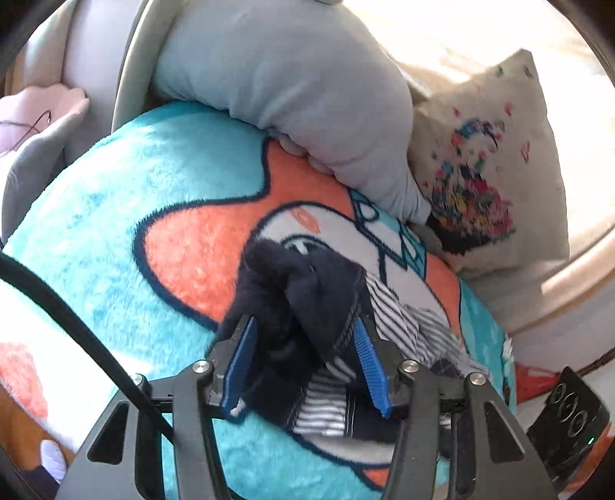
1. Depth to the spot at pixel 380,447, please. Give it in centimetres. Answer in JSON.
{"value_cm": 16.3}
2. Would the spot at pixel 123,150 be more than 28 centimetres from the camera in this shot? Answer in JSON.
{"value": false}
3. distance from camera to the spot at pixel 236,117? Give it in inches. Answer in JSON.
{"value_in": 9.7}
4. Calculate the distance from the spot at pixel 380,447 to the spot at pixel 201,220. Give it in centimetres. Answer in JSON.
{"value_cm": 26.1}
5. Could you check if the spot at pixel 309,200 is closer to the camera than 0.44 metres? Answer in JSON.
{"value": true}
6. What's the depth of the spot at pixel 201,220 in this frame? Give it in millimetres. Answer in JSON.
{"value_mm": 174}
